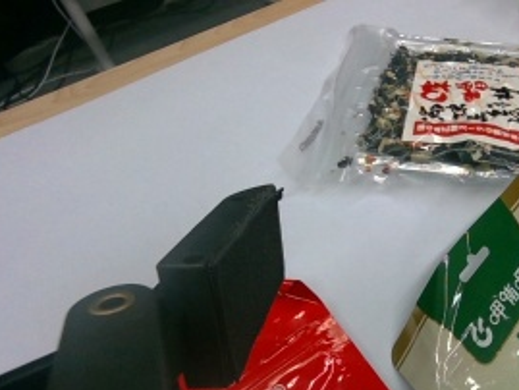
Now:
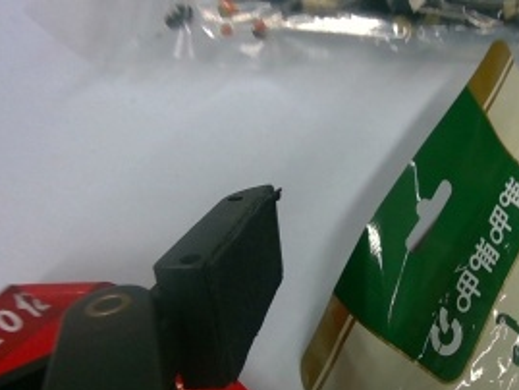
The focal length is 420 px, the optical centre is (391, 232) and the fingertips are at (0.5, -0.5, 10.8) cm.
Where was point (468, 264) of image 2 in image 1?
[498, 296]
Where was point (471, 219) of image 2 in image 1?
[502, 271]
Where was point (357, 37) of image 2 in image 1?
[441, 174]
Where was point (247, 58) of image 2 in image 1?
[377, 184]
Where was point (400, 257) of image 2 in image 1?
[456, 283]
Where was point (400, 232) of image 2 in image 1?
[456, 269]
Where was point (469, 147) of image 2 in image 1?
[501, 230]
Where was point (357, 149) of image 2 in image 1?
[437, 234]
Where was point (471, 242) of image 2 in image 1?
[501, 284]
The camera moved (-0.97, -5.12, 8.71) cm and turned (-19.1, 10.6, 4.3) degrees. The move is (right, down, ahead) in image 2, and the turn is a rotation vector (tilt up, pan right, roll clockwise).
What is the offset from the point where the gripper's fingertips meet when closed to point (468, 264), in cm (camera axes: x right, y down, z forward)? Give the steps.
Same point in image 1: (498, 296)
Lens distortion: small
Corrected for the turn = (498, 296) rotated by (19.1, -10.6, -4.3) degrees = (417, 149)
Shift in y = 149 - 264 = -115 px
Pixels from centre = 149 - 232 = -83 px
Depth = (focal length · move down - pixels from centre · move ahead) / shift = (420 · (-5.12) - (-83) · 8.71) / (-115) = (-2150.4 - (-722.93)) / (-115) = -1427.47 / (-115) = 12.4 cm
Right of the camera = (x - centre x) · depth / focal length = (468 - 391) · 12.4 / 420 = 2.3 cm
Down from the camera = (y - centre y) · depth / focal length = (264 - 232) · 12.4 / 420 = 0.9 cm
Offset = (right, down, depth) - fingertips = (2.3, 0.9, 12.4) - (0.5, -0.5, 10.8) = (1.8, 1.4, 1.6) cm
Between the fingers? no
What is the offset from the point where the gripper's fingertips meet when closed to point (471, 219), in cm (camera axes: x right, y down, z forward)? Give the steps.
Same point in image 1: (502, 271)
Lens distortion: small
Corrected for the turn = (502, 271) rotated by (19.1, -10.6, -4.3) degrees = (420, 124)
Shift in y = 124 - 219 = -95 px
Pixels from centre = 124 - 232 = -108 px
Depth = (focal length · move down - pixels from centre · move ahead) / shift = (420 · (-5.12) - (-108) · 8.71) / (-95) = (-2150.4 - (-940.68)) / (-95) = -1209.72 / (-95) = 12.7 cm
Right of the camera = (x - centre x) · depth / focal length = (471 - 391) · 12.7 / 420 = 2.4 cm
Down from the camera = (y - centre y) · depth / focal length = (219 - 232) · 12.7 / 420 = -0.4 cm
Offset = (right, down, depth) - fingertips = (2.4, -0.4, 12.7) - (0.5, -0.5, 10.8) = (1.9, 0.1, 1.9) cm
Between the fingers? no
